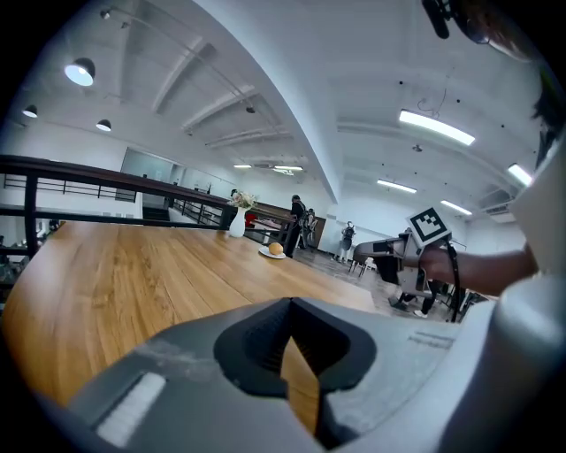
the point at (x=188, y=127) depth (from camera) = 4.1 m.
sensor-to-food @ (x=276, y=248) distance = 0.7 m.
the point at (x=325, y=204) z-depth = 5.5 m.
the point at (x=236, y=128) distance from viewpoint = 4.0 m.
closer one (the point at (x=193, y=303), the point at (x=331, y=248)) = The point at (x=193, y=303).
